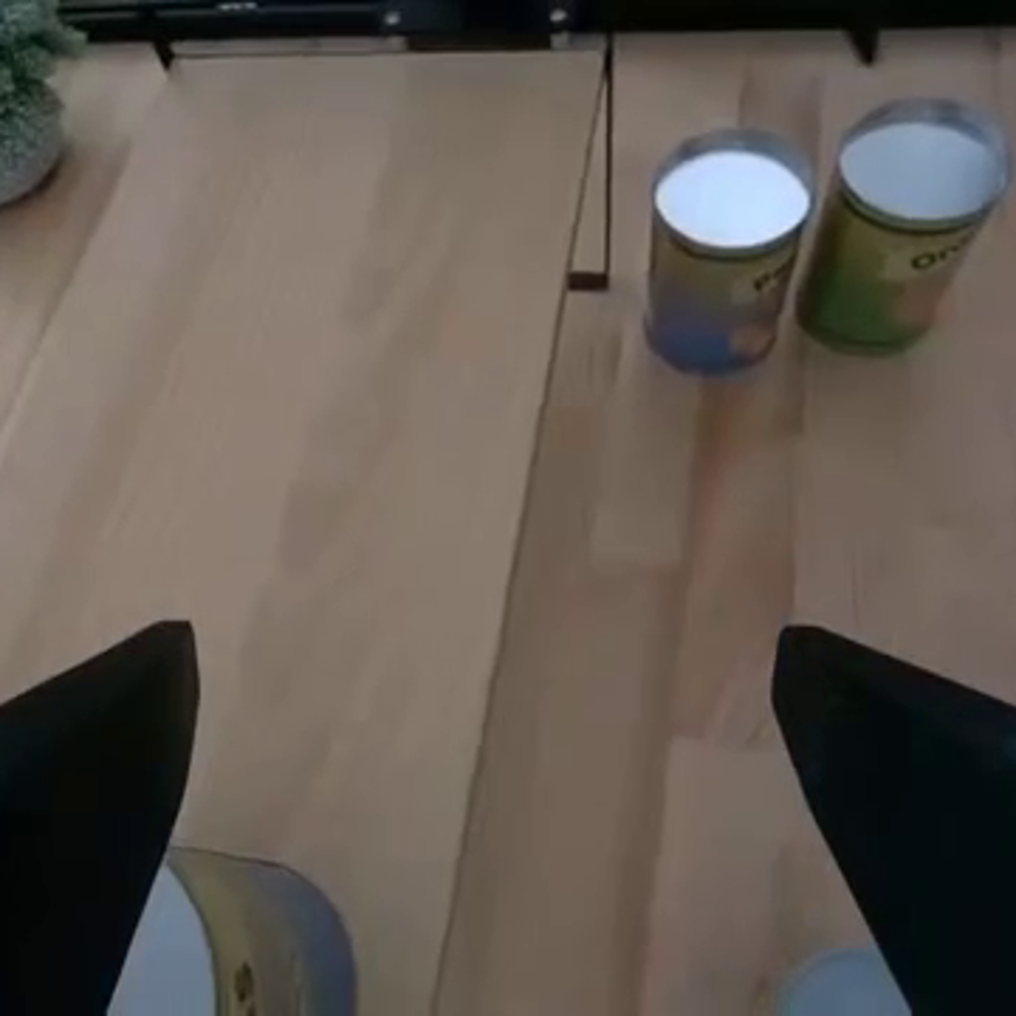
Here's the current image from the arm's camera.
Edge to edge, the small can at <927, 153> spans 6.2 centimetres.
